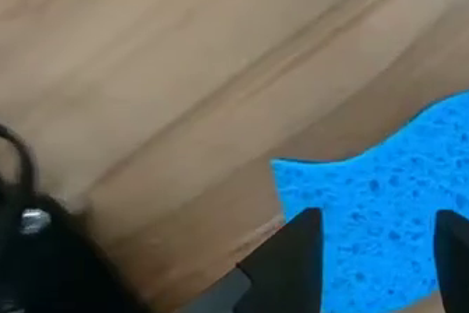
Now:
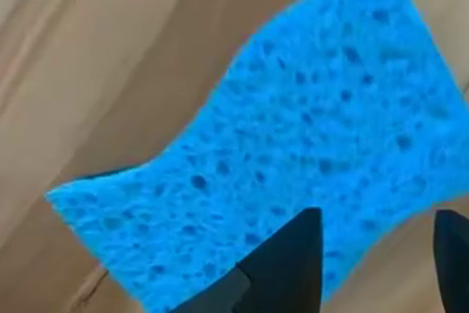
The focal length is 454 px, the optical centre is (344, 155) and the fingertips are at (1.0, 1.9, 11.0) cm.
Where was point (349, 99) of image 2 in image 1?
out of view
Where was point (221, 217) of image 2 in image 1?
[379, 214]
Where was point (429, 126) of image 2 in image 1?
out of view
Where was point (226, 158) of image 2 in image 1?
[398, 174]
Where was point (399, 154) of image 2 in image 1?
out of view
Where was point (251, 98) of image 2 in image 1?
[429, 140]
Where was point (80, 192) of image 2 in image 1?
[294, 168]
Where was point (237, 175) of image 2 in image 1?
[401, 188]
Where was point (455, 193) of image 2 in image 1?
out of view
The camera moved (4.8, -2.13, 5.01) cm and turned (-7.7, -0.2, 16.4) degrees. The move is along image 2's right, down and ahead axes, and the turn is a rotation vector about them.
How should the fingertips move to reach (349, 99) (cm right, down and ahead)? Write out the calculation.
Match in image 1: out of view, so can't triangulate
Depth ≈ 11.4 cm
Right of the camera = (x − centre x) × depth / focal length = (349 − 344) × 11.4 / 454 = 0.1 cm
Down from the camera = (y − centre y) × depth / focal length = (99 − 155) × 11.4 / 454 = -1.4 cm
Offset = (right, down, depth) − fingertips = (0.1, -1.4, 11.4) − (1.0, 1.9, 11.0) = (-0.9, -3.3, 0.4) cm
Between the fingers? no
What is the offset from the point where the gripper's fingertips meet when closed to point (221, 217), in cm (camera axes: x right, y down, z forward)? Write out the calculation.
Match in image 1: (379, 214)
Lens distortion: small
With the camera's turn undone = (379, 214) rotated by (7.7, 0.2, -16.4) degrees = (387, 141)
Parallax in x = 387 − 221 = 166 px
Pixels from centre = 387 − 344 = 43 px
Depth = (focal length × move right − pixels from centre × move ahead) / parallax = (454 × 4.8 − 43 × 5.01) / 166 = (2179.2 − 215.43) / 166 = 1963.77 / 166 = 11.8 cm
Right of the camera = (x − centre x) × depth / focal length = (221 − 344) × 11.8 / 454 = -3.2 cm
Down from the camera = (y − centre y) × depth / focal length = (217 − 155) × 11.8 / 454 = 1.6 cm
Offset = (right, down, depth) − fingertips = (-3.2, 1.6, 11.8) − (1.0, 1.9, 11.0) = (-4.2, -0.3, 0.8) cm
Between the fingers? maybe
